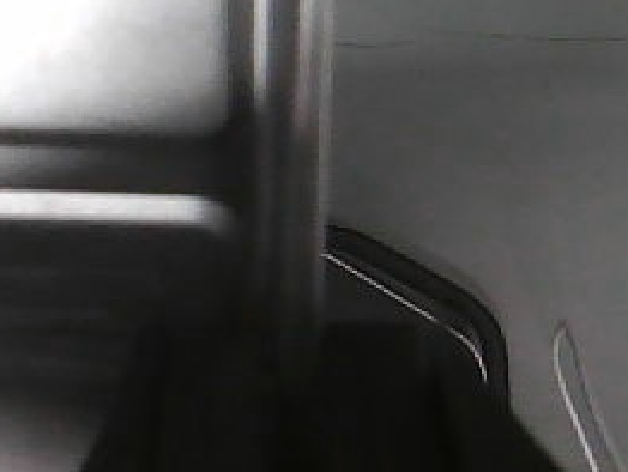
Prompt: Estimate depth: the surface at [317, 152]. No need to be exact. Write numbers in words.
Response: one hundred sixteen millimetres

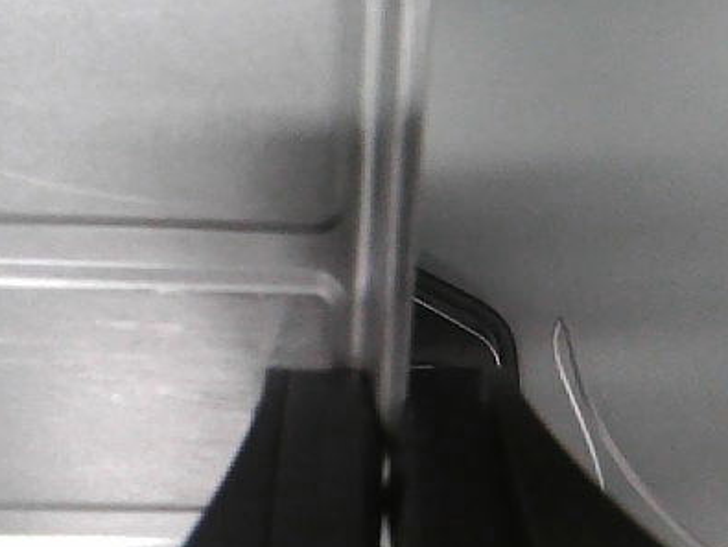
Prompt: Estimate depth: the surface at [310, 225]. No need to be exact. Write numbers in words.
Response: one hundred twenty-four millimetres

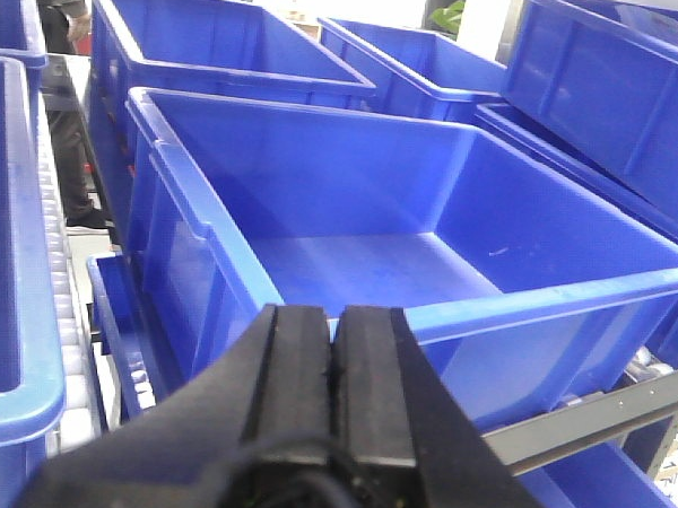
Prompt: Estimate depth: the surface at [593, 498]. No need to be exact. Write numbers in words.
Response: nine hundred thirty-six millimetres

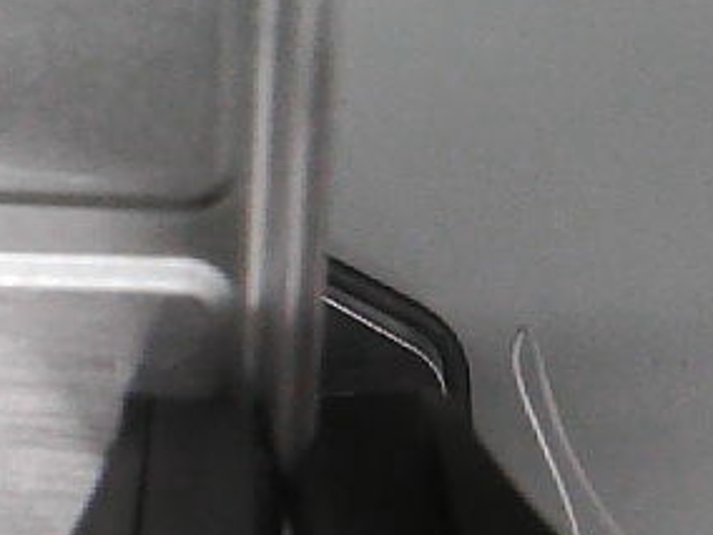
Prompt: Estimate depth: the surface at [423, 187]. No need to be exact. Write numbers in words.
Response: nine hundred sixty-six millimetres

